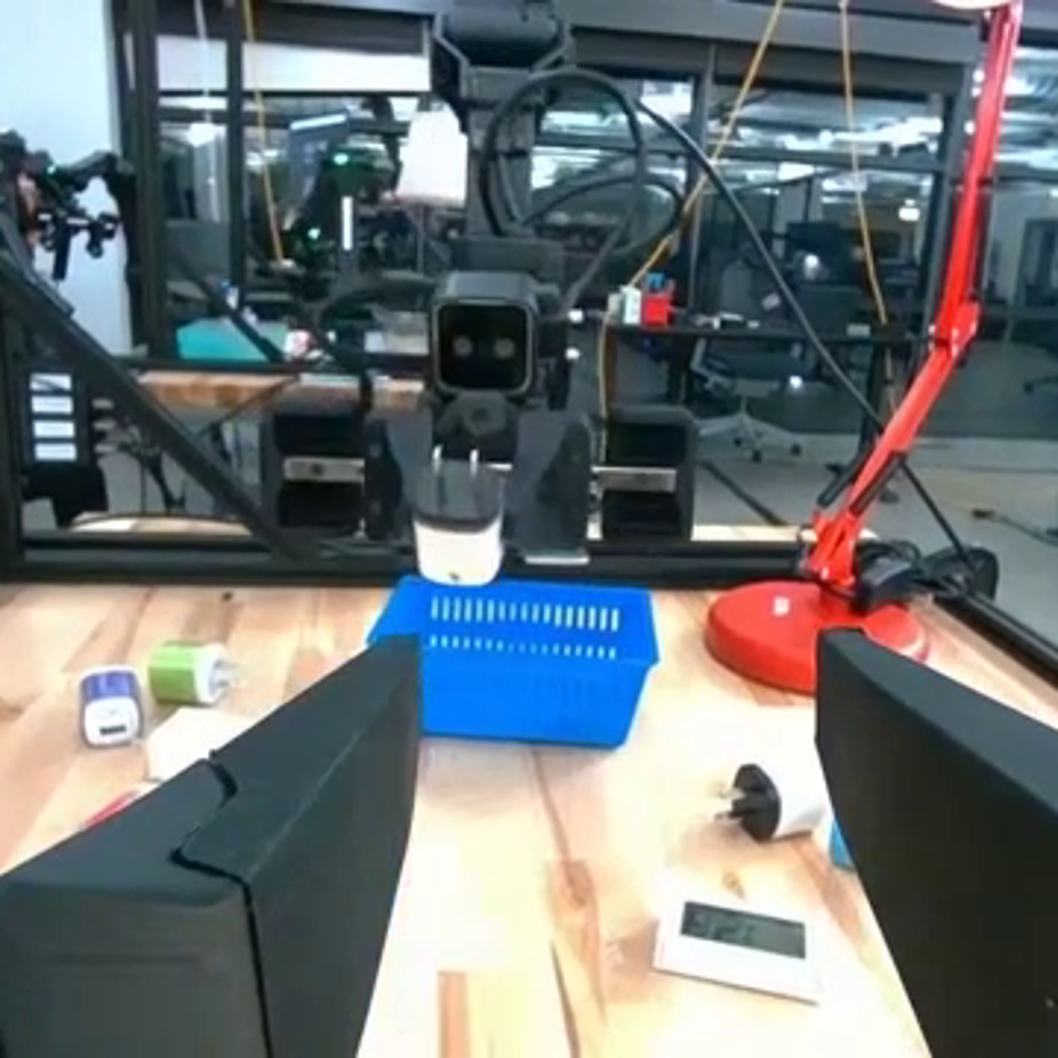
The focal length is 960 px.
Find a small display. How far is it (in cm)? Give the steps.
Position in the image: (771, 936)
Edges: (684, 917), (802, 941)
Span in pixels = sqrt((802 - 684)**2 + (941 - 917)**2) = 120 px
Real span ~ 4.5 cm
Depth = focal length * real span / span in pixels = 960 * 4.5 / 120 = 36.0 cm
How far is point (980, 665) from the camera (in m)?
0.652
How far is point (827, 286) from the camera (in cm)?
467.9
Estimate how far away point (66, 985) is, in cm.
4.0
